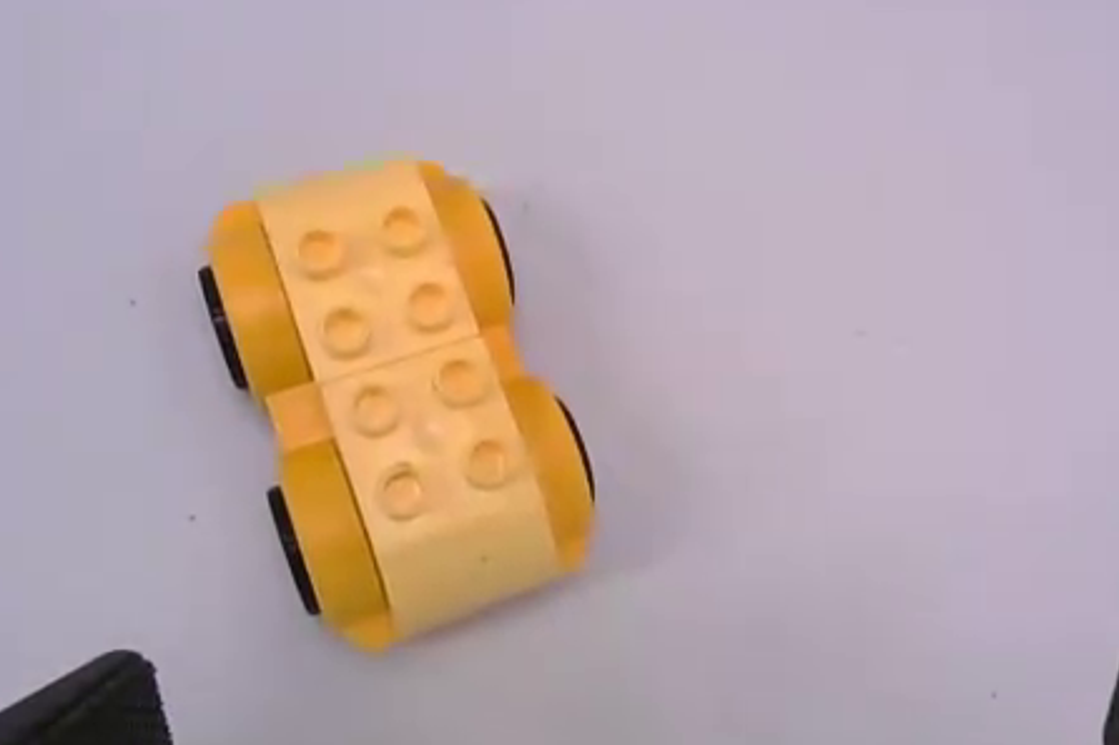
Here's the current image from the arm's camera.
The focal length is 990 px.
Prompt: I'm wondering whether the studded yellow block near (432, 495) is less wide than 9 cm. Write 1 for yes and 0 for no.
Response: 1

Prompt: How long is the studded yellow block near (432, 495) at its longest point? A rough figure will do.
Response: 9 cm.

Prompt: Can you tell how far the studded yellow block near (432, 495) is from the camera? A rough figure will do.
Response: 18 cm.

